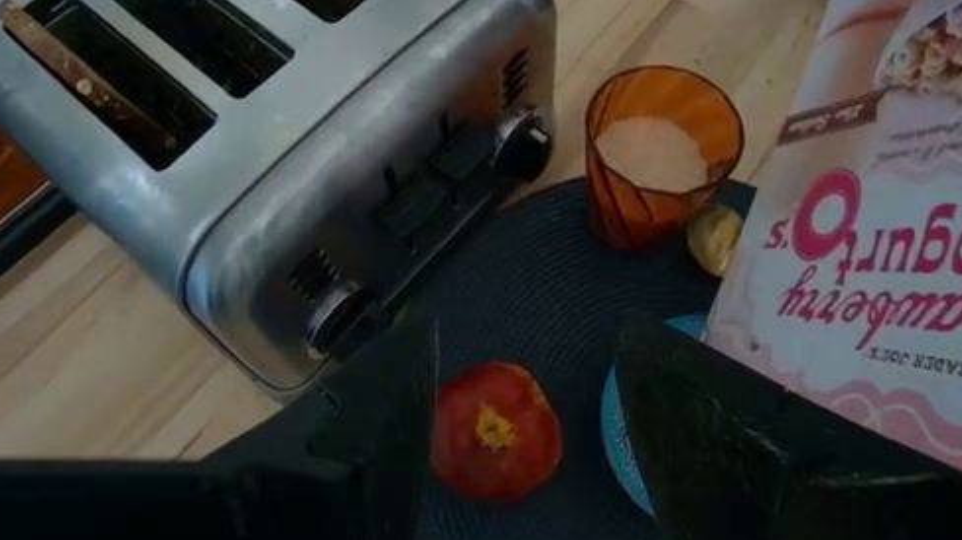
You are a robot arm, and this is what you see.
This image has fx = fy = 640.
> Turn the photo upside down with a half-turn. Is the brown strip @ [85, 69] then to the left or right of the red apple @ [495, 430]?
Right.
> If a laser pointer's dot moved from the brown strip @ [85, 69] to the red apple @ [495, 430] on a screen displaying this picture, would it travel right or left?
Right.
